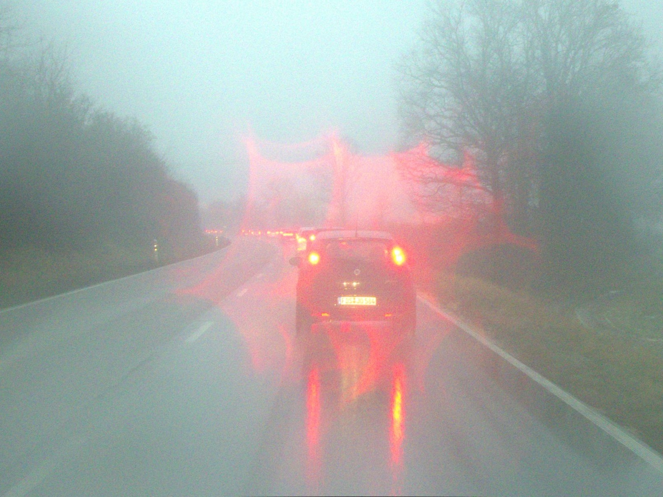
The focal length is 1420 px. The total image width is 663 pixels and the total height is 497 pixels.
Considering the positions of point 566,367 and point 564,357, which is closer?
point 566,367

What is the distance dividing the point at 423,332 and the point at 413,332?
0.46 ft

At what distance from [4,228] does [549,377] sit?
2960 cm

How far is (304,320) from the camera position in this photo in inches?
729

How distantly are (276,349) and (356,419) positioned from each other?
4.57 ft

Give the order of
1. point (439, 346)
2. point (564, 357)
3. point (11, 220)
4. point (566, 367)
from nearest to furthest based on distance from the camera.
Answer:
point (566, 367) < point (564, 357) < point (439, 346) < point (11, 220)

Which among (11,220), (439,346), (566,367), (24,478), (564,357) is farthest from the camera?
(11,220)

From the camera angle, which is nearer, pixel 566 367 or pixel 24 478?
pixel 24 478

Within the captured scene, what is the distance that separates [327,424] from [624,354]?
4.53 meters

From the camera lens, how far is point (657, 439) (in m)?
10.5

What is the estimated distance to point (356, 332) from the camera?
729 inches

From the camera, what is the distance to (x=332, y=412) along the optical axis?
726 inches

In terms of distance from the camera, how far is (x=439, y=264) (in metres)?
18.5

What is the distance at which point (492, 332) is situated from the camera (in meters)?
20.8

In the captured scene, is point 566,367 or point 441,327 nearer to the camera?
point 566,367

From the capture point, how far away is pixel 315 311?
18.5 m

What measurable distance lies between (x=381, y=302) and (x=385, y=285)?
22cm

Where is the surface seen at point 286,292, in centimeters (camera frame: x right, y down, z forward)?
(-59, 57, 1852)

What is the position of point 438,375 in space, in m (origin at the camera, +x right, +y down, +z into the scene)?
(1.39, 1.65, 18.53)

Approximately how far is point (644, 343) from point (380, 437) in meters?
4.21

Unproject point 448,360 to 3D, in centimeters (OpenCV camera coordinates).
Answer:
(154, 147, 1862)

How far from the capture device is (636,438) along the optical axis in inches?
417

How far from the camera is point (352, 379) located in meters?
18.5
